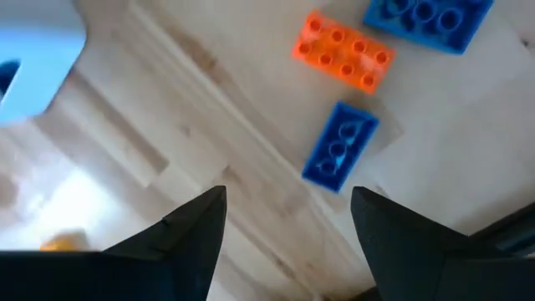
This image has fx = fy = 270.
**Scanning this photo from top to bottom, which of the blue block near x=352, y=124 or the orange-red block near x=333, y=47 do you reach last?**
the blue block

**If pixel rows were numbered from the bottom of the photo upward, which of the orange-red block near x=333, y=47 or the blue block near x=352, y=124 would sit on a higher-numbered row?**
the orange-red block

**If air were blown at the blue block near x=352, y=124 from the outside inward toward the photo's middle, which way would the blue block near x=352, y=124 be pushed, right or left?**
left

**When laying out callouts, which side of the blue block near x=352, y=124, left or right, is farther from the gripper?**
right

